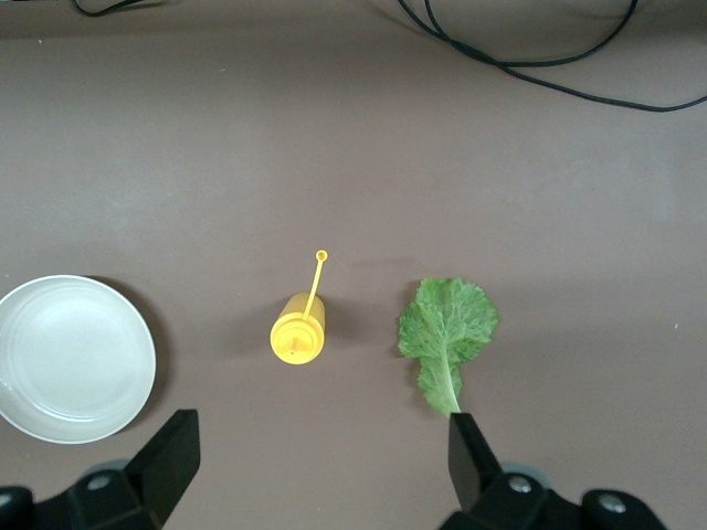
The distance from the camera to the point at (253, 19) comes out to 490 mm.
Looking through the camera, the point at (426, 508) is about 548 mm away.
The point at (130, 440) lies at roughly 523 mm from the camera.
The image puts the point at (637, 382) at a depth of 547 mm.
